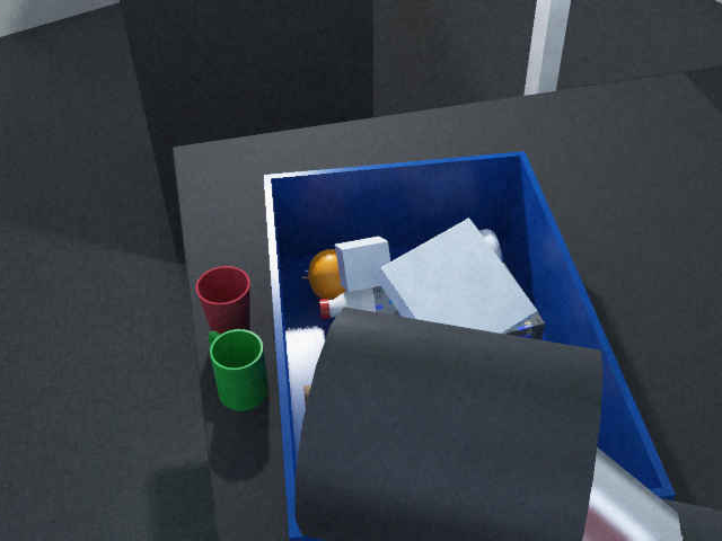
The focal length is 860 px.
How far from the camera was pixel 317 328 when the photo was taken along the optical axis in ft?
4.25

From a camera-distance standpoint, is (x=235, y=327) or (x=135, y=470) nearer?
(x=235, y=327)

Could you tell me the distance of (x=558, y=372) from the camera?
1.143 ft

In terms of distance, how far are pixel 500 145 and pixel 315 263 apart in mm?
514

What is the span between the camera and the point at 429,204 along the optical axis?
1.36 m

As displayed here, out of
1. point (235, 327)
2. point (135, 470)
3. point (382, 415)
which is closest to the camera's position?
point (382, 415)

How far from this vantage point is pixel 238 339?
1189mm

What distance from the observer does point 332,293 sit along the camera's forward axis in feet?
4.24

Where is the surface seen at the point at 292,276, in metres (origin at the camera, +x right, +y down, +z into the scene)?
(-0.109, 0.010, 1.375)

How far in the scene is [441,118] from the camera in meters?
1.69

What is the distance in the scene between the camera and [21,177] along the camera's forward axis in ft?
9.03

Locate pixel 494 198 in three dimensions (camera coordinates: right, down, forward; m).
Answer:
(0.212, -0.114, 1.372)

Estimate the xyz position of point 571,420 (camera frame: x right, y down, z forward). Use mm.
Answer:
(81, 58, 333)

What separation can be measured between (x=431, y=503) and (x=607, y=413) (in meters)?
0.76

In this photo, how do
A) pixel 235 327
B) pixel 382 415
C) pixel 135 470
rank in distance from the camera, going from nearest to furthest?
pixel 382 415
pixel 235 327
pixel 135 470

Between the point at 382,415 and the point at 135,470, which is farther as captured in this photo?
the point at 135,470

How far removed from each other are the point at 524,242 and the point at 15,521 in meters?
1.28

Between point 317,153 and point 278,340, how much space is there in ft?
2.09

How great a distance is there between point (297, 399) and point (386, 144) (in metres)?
0.62

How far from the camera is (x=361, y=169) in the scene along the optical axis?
1.30 metres

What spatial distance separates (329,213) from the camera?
1.35 m

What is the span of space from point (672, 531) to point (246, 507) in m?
0.79
